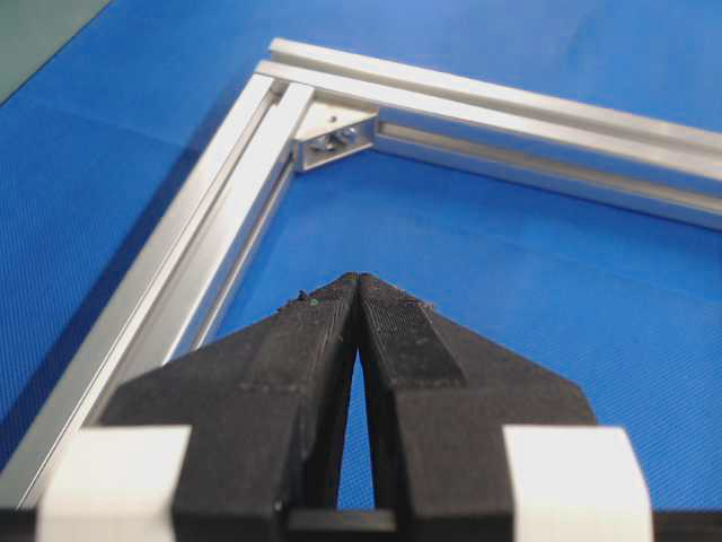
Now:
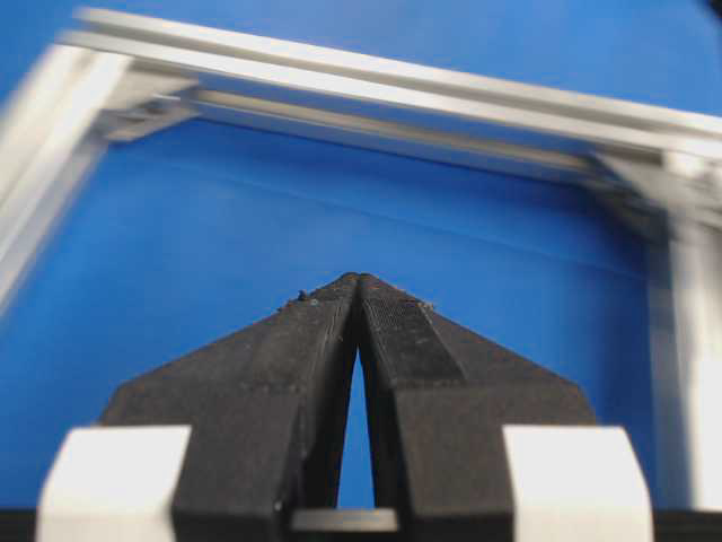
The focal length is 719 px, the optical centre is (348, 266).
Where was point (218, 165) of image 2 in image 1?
[400, 197]
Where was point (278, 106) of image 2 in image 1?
[459, 140]
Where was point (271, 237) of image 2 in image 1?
[459, 273]
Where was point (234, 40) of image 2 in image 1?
[417, 72]
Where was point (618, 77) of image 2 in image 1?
out of view
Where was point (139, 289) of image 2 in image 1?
hidden
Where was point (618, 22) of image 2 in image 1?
out of view
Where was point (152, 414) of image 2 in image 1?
on the gripper
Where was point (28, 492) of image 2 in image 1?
hidden
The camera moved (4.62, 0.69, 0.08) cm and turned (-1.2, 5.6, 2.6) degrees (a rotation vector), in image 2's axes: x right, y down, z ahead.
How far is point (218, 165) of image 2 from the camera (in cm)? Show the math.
Match in image 1: (400, 197)
Lens distortion: small
Without the rotation = (400, 197) rotated by (1.2, -5.6, -2.6) degrees = (326, 181)
Parallax in x = 326 - 218 = 108 px
Pixels from centre = 326 - 348 = -22 px
Depth = (focal length * move right - pixels from centre * move ahead) / parallax = (719 * 4.62 - (-22) * 0.08) / 108 = (3321.78 - (-1.76)) / 108 = 3323.54 / 108 = 30.8 cm
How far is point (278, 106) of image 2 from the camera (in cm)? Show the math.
Match in image 1: (459, 140)
Lens distortion: small
Without the rotation = (459, 140) rotated by (1.2, -5.6, -2.6) degrees = (382, 122)
Parallax in x = 382 - 278 = 104 px
Pixels from centre = 382 - 348 = 34 px
Depth = (focal length * move right - pixels from centre * move ahead) / parallax = (719 * 4.62 - 34 * 0.08) / 104 = (3321.78 - 2.72) / 104 = 3319.06 / 104 = 31.9 cm
